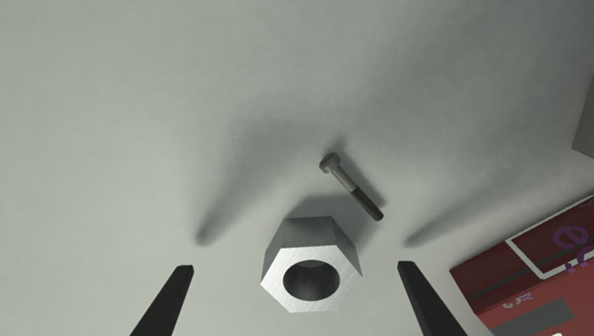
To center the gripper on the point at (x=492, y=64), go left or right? Right.
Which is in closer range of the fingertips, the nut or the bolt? The nut.
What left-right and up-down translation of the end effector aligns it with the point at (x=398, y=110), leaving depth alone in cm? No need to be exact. 3 centimetres right, 6 centimetres up.
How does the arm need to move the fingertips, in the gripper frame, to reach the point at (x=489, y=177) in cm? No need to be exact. 7 centimetres right, 4 centimetres up, 1 centimetre forward.
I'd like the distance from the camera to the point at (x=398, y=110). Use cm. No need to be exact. 10 centimetres.
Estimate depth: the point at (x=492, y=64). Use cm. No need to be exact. 9 centimetres.
